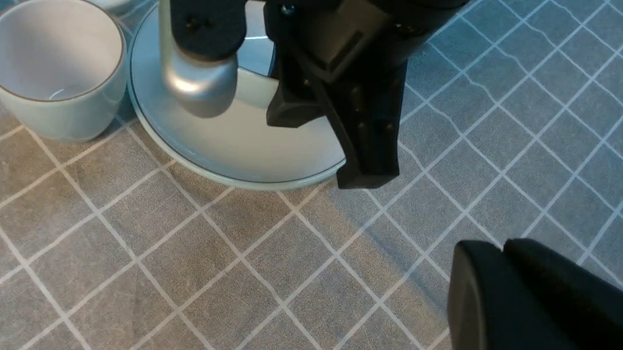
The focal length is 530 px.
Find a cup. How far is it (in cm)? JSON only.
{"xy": [53, 62], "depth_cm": 33.1}
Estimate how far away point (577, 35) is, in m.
0.48
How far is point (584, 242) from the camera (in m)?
0.38
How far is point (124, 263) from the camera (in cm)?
31.4
